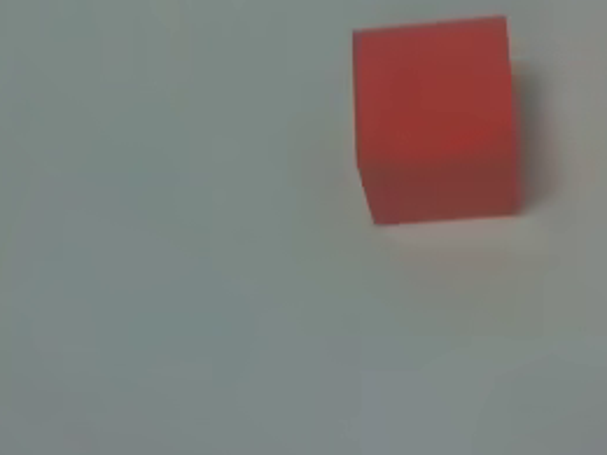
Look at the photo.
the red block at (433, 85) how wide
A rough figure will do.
39 millimeters

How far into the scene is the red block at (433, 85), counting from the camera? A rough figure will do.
I'd estimate 356 millimeters.

